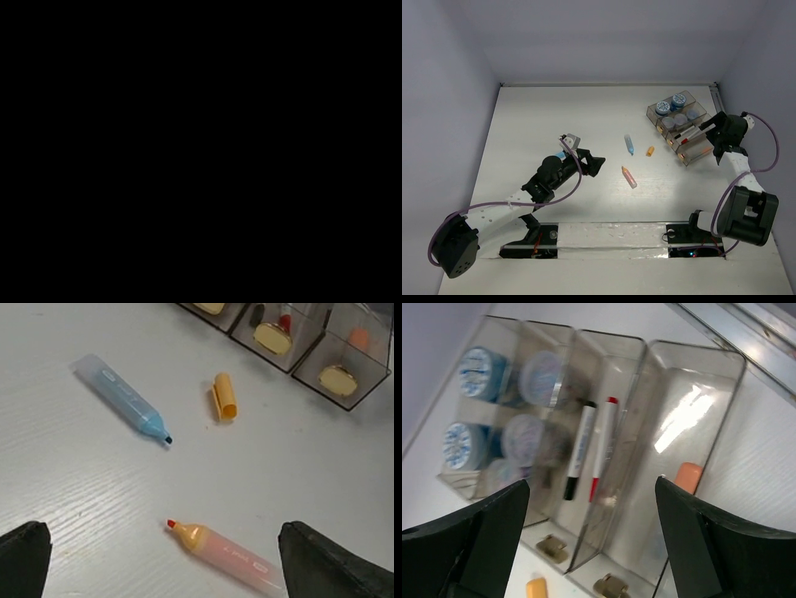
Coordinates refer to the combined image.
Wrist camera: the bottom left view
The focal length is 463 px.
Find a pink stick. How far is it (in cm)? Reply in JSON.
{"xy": [225, 553], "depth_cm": 34.1}
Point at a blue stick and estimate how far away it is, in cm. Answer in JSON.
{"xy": [125, 400], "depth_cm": 37.6}
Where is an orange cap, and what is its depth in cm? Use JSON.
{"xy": [223, 395], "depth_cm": 41.9}
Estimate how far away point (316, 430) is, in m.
0.471
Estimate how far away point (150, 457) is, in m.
0.374
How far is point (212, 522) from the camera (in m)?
0.365
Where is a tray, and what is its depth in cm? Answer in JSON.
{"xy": [373, 337], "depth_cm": 56.6}
